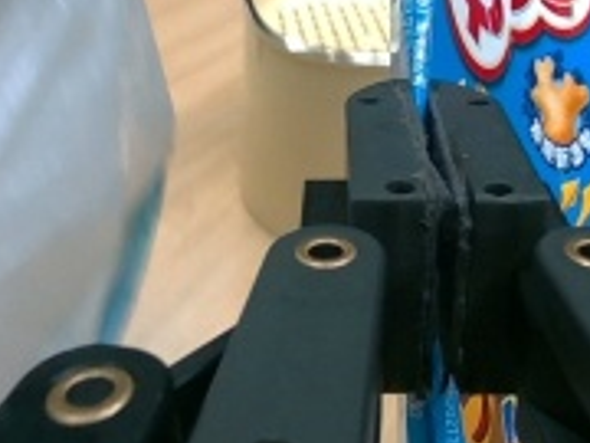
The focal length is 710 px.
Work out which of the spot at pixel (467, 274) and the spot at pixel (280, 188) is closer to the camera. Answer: the spot at pixel (467, 274)
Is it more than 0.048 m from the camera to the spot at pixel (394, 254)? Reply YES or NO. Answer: YES
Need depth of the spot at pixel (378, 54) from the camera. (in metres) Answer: 0.316 m
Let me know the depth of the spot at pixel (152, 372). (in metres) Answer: 0.064 m
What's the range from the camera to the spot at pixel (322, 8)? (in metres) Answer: 0.412 m
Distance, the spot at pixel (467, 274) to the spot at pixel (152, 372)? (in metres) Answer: 0.040 m
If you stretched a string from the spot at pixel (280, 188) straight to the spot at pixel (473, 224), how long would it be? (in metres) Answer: 0.302 m
